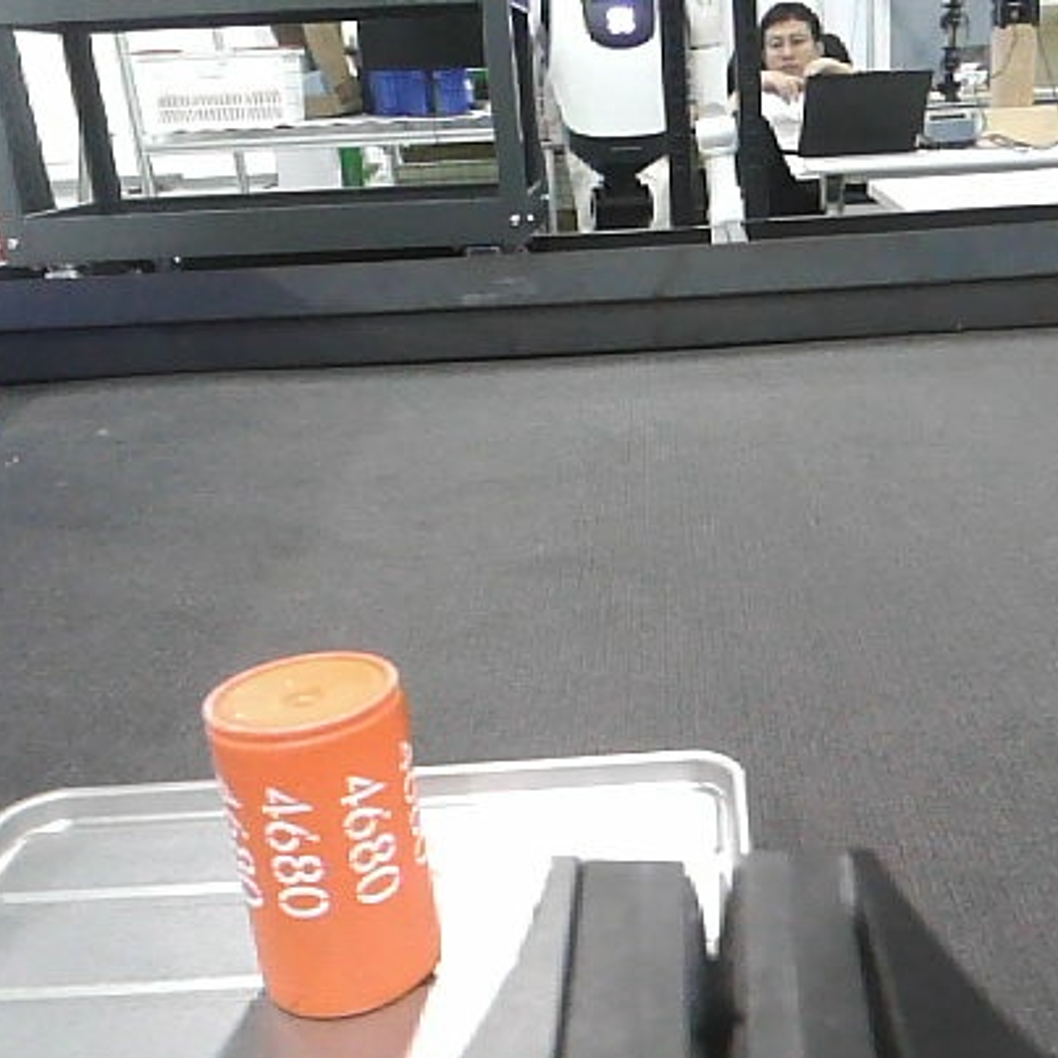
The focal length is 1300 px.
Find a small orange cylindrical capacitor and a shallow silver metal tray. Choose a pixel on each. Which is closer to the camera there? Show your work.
Small orange cylindrical capacitor: at (318, 836), depth ≈ 30.4 cm
Shallow silver metal tray: at (40, 985), depth ≈ 34.2 cm
Comparison: 30.4 < 34.2
Answer: small orange cylindrical capacitor
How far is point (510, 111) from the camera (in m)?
1.610
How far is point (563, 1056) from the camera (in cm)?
8.5
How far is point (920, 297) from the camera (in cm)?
101.9
